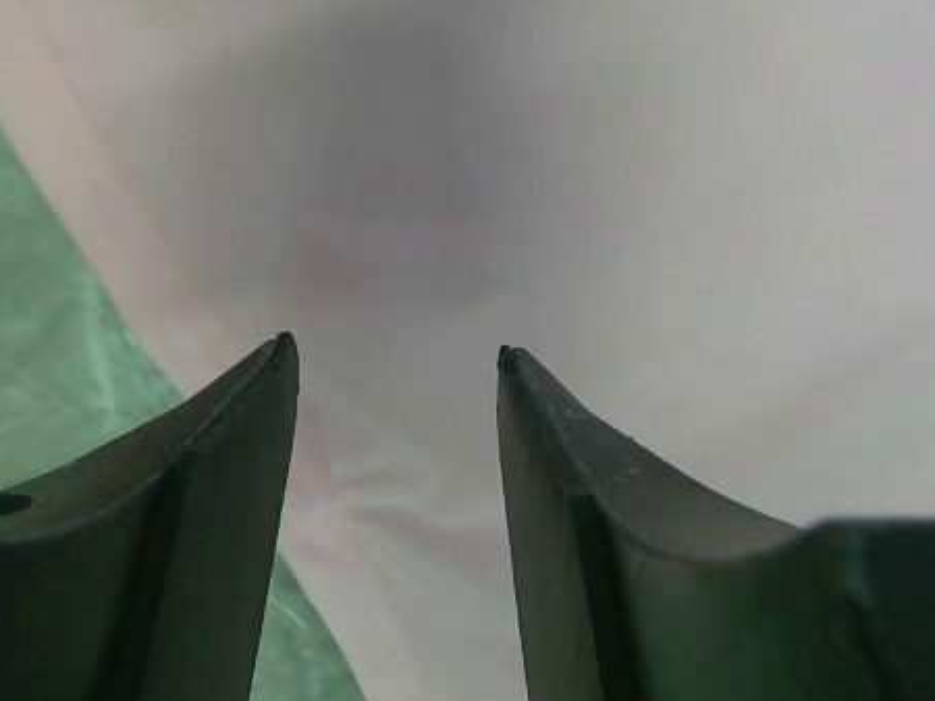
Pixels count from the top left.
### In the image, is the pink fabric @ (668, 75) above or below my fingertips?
Above

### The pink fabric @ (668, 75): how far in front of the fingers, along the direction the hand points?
6.5 centimeters

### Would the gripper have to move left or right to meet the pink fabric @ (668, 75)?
Right

